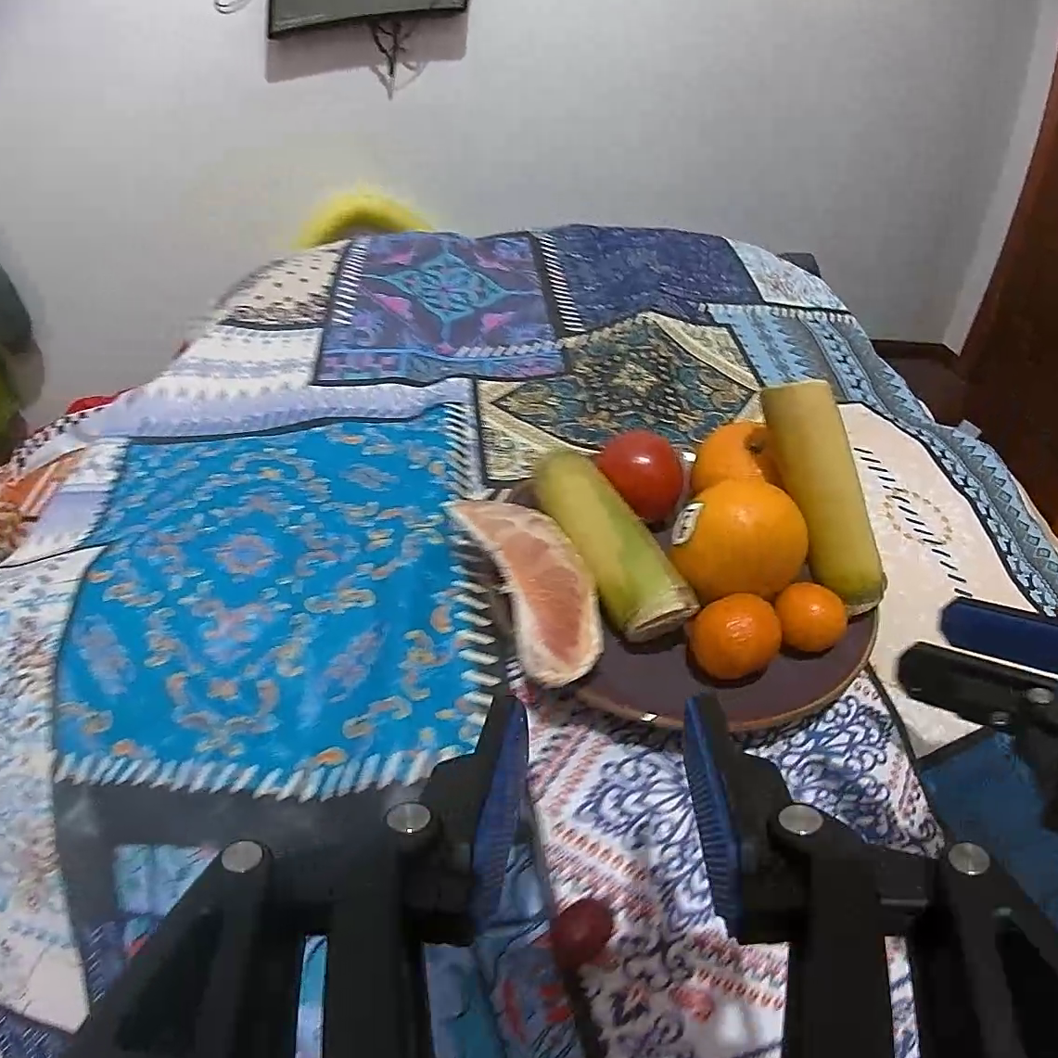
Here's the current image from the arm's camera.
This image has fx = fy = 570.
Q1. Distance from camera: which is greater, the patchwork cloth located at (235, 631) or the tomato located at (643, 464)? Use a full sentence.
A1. Of the two, the patchwork cloth located at (235, 631) and the tomato located at (643, 464), the farther is the tomato.

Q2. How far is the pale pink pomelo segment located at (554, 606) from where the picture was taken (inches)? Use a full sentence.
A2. Measured from the camera, the pale pink pomelo segment located at (554, 606) is 8.5 inches away.

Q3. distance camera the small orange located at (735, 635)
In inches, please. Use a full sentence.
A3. The small orange located at (735, 635) is at a depth of 8.6 inches.

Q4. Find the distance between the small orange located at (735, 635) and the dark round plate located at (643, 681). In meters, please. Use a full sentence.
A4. The segment joining the small orange located at (735, 635) and the dark round plate located at (643, 681) has a length of 0.042 meters.

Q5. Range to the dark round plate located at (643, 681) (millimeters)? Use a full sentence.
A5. The depth of the dark round plate located at (643, 681) is 229 millimeters.

